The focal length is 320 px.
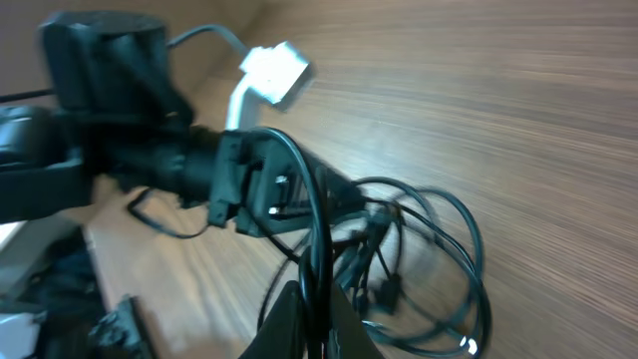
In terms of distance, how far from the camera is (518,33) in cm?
40.5

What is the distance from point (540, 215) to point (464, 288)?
3.78 inches

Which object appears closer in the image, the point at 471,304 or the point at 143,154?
the point at 143,154

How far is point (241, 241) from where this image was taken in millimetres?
487

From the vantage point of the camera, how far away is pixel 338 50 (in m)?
0.606

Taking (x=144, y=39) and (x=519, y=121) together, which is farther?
(x=519, y=121)

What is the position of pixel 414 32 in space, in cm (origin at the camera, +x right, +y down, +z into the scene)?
(15.7, -23.4, 51.5)

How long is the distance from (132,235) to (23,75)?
0.436 m

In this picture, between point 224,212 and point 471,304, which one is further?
point 471,304

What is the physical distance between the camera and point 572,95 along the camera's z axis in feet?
1.085

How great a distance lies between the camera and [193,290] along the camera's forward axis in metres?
0.488

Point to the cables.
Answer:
(461, 256)

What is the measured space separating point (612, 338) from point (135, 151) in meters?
0.366

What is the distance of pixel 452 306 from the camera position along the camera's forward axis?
29.4 cm

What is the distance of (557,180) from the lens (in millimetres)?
298

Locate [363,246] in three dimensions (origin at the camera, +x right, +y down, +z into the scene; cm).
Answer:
(3.7, 5.3, 25.2)

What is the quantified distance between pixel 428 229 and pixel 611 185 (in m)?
0.158

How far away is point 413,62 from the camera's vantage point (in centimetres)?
48.2
